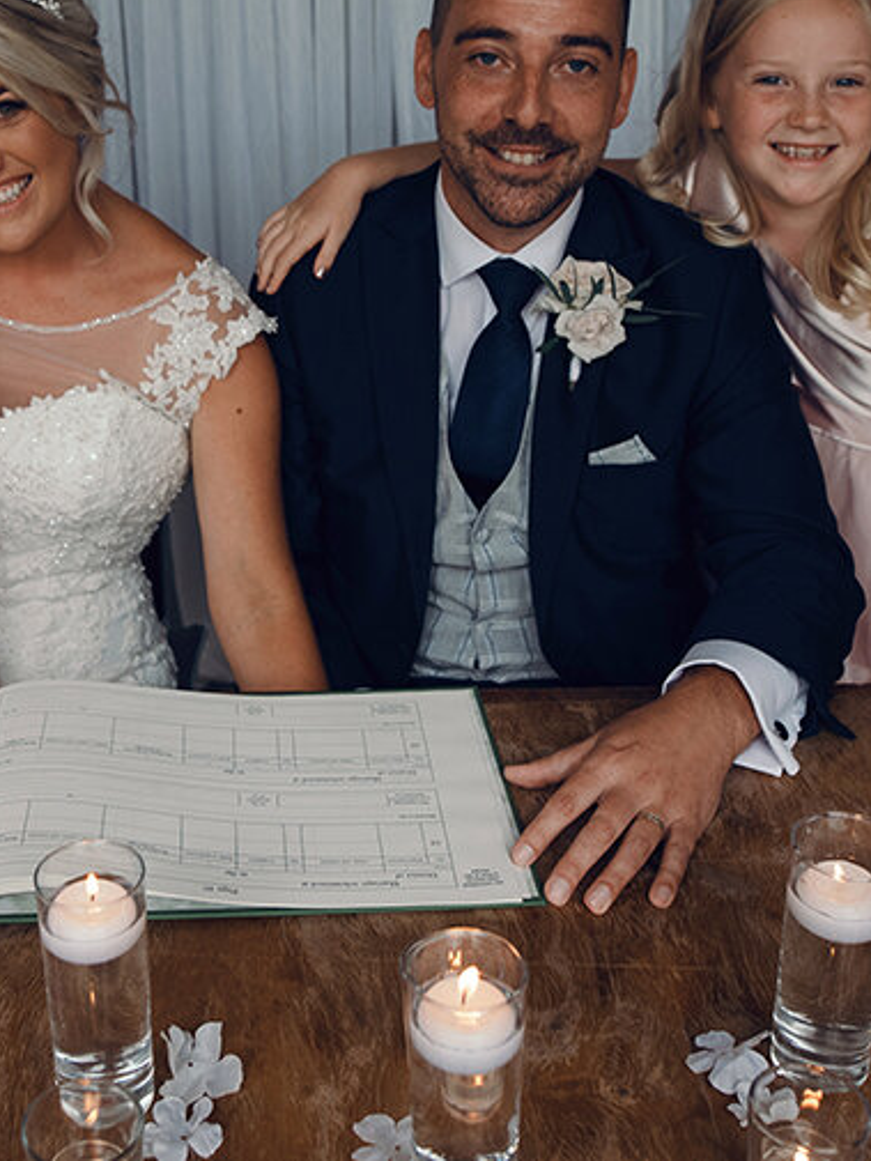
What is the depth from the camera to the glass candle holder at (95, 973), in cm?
101.7
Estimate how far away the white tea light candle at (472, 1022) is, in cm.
91.0
